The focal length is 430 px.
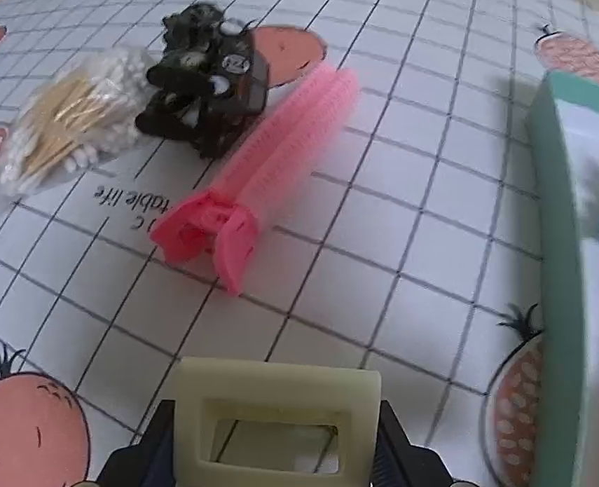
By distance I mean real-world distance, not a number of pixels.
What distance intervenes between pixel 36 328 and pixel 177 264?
2.55 inches

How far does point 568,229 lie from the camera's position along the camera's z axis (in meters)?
0.126

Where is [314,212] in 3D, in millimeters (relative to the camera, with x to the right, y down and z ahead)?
(6, -12, 164)

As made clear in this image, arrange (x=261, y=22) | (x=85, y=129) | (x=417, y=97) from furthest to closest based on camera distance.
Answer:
(x=261, y=22), (x=417, y=97), (x=85, y=129)

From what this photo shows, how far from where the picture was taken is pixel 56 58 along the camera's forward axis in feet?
0.796

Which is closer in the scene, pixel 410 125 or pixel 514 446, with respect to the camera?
pixel 514 446

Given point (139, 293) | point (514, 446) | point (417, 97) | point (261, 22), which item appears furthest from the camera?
point (261, 22)

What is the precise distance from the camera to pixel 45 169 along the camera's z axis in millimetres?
170

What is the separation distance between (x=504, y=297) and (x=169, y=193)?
0.137 m

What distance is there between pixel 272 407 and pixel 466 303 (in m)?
0.081

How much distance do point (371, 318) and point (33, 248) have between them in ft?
0.475

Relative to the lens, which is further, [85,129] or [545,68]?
[545,68]

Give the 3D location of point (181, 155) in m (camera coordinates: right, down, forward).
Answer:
(-0.051, -0.039, 0.183)

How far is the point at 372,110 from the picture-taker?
19.0 centimetres

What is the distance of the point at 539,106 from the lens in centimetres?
16.6

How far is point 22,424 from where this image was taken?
0.415ft

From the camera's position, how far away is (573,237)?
122mm

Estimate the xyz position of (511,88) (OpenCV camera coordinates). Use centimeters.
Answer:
(11.1, -8.4, 19.8)

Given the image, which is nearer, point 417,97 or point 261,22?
point 417,97

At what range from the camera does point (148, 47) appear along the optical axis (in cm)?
23.2

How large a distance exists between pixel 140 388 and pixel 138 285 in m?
0.039

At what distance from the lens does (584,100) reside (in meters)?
0.164

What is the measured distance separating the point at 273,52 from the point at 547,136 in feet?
0.469
